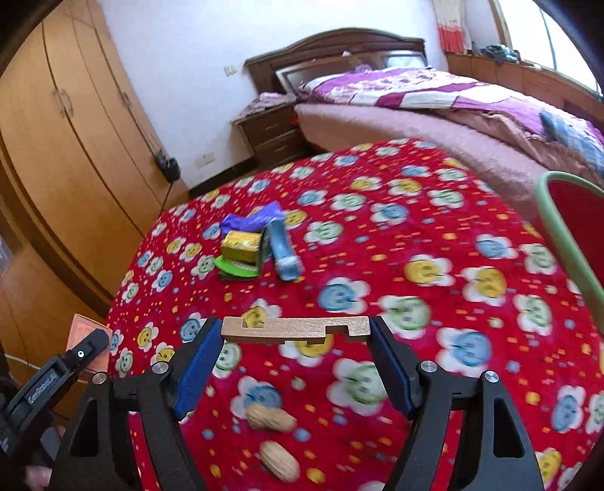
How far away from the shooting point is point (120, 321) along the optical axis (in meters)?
0.247

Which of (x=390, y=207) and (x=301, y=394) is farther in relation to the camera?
(x=390, y=207)

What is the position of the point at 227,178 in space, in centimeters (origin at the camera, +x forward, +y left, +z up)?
(194.3, 62.0, 71.1)

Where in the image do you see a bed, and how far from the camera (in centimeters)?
(433,113), 71.0 centimeters

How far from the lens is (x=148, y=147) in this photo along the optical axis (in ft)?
3.921

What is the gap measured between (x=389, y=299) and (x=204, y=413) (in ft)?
0.544

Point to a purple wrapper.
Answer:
[250,221]

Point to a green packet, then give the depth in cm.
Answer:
(237,270), 22.6 cm

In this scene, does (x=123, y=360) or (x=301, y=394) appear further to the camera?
(x=123, y=360)

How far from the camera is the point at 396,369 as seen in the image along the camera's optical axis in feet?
0.238

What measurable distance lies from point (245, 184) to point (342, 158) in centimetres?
17.2

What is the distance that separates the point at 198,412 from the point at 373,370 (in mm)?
134

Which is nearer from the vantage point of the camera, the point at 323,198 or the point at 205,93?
the point at 323,198

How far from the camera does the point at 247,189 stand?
14.70 inches

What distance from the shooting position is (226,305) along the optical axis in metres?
0.211

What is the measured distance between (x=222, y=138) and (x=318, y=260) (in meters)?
1.925

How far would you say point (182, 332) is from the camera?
0.666ft

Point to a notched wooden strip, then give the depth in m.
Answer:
[339,325], 0.109 m

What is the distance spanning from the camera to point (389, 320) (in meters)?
0.151

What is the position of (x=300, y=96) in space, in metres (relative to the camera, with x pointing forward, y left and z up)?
(1.483, -0.028, 1.239)

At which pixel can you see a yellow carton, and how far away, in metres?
[241,246], 0.227 metres

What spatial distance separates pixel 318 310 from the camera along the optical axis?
176 millimetres

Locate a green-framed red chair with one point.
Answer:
(566, 234)
